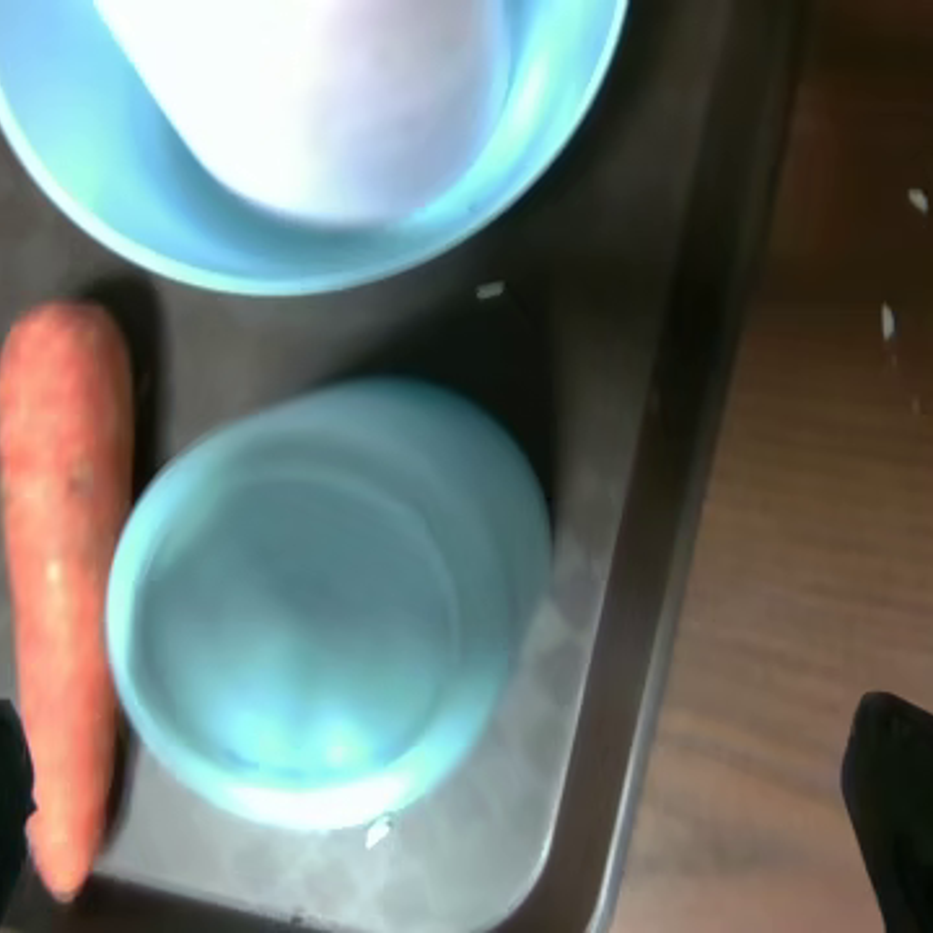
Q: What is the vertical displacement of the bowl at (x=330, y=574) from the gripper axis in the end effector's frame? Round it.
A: 1cm up
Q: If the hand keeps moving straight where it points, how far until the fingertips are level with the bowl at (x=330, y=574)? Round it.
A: 2cm
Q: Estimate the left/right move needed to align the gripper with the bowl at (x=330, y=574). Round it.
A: 1cm left
